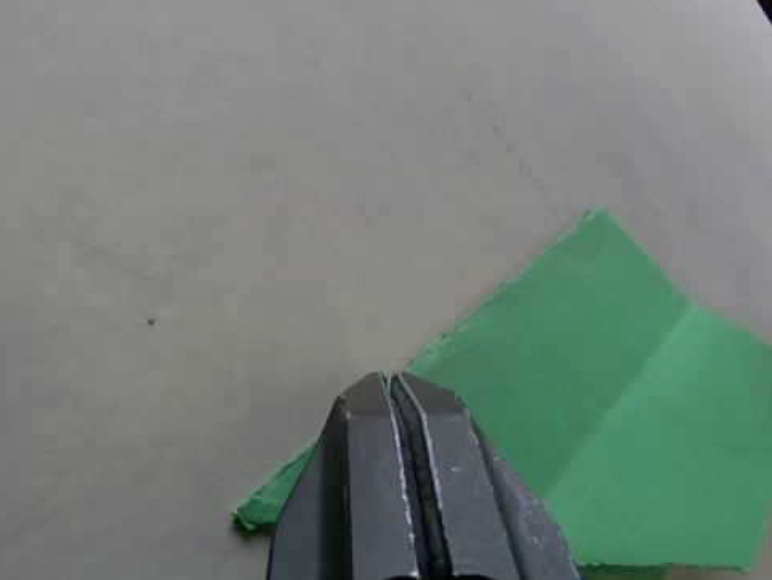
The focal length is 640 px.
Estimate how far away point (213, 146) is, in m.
0.108
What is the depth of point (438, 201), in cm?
13.7
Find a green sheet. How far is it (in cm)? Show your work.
Pixel: (636, 409)
Edge pixels: (520, 274), (757, 546)
Apparent span = √((757 − 520)² + (546 − 274)²) = 361 px
Physical span ≈ 7.1 cm
Distance = focal length × physical span / apparent span = 640 × 7.1 / 361 = 12.6 cm
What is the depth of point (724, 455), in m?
0.139
